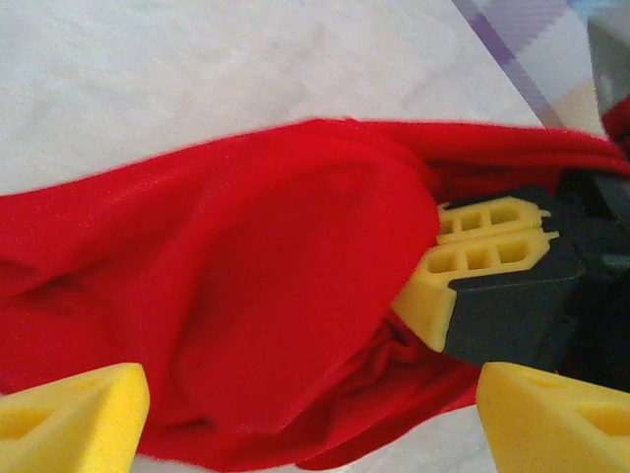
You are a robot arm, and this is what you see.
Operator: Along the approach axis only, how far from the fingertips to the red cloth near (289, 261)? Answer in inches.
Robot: Around 2.7 inches.
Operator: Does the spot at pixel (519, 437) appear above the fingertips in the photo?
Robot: No.
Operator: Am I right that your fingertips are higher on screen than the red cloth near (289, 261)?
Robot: No.
